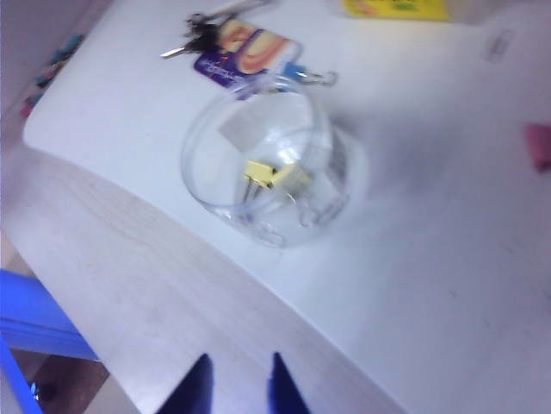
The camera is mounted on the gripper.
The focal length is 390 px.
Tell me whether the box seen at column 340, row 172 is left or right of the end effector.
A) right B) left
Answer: A
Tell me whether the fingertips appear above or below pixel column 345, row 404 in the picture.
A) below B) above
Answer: B
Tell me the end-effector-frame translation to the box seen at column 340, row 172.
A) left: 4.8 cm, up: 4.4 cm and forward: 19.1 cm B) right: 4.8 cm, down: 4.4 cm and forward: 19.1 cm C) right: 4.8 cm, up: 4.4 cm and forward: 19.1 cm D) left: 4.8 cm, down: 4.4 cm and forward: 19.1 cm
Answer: B
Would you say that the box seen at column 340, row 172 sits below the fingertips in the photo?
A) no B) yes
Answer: A
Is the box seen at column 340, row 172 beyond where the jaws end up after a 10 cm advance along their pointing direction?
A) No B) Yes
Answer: B
